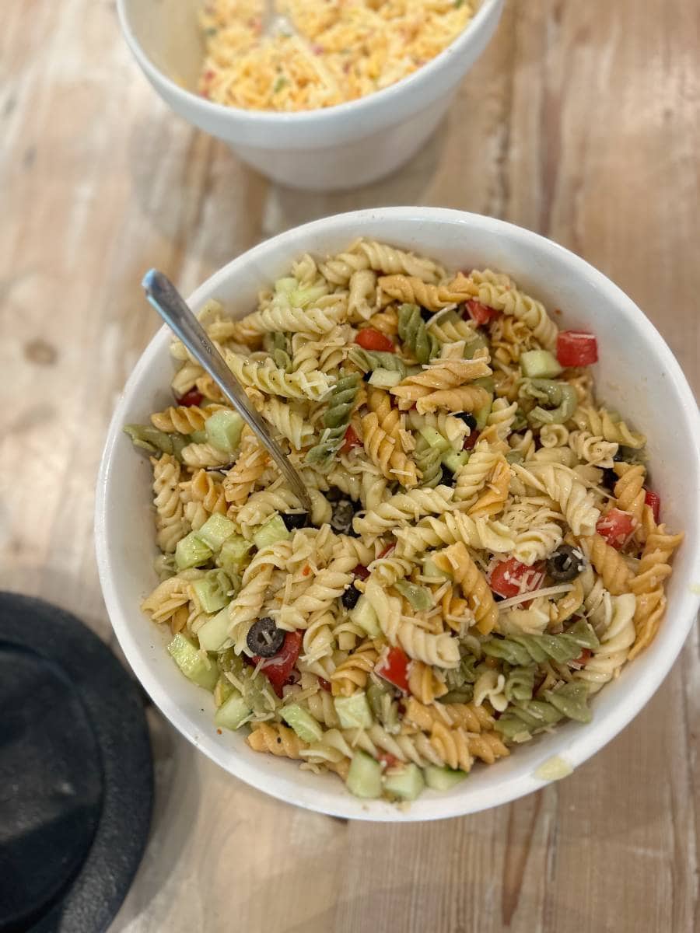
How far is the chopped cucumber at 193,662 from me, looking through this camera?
18.8 inches.

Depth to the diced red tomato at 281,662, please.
18.5 inches.

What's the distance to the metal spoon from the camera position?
16.8 inches.

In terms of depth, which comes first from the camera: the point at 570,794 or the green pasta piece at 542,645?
The green pasta piece at 542,645.

